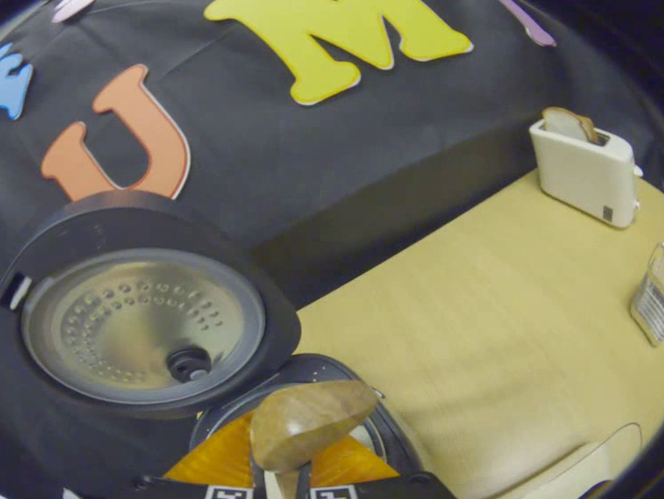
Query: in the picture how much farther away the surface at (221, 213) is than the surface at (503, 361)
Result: Approx. 0.169 metres
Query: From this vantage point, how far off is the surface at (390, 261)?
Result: Approx. 0.559 metres
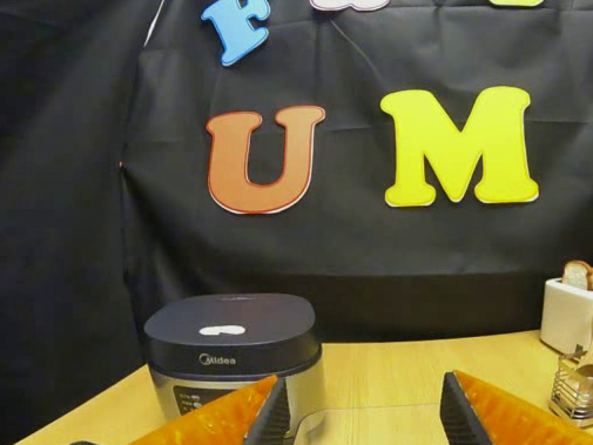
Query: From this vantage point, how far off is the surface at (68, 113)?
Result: Approx. 0.845 metres
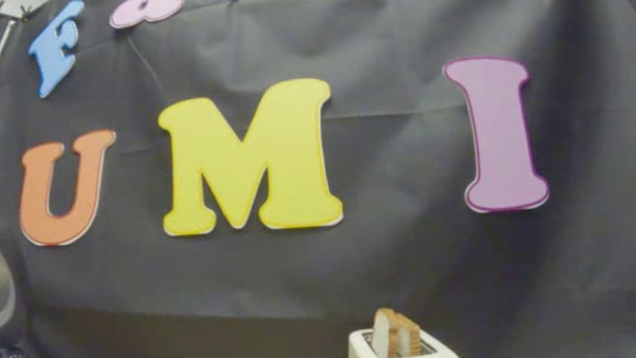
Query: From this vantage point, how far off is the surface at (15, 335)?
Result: Approx. 0.424 metres
